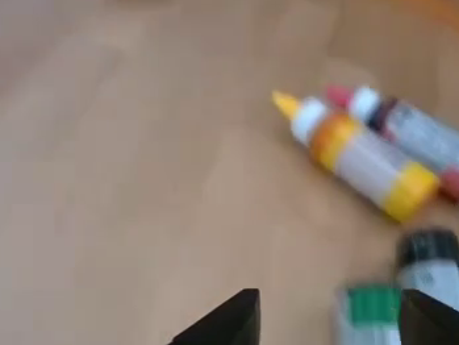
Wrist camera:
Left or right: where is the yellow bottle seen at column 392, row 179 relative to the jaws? Right
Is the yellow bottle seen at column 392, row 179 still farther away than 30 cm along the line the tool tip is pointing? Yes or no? No
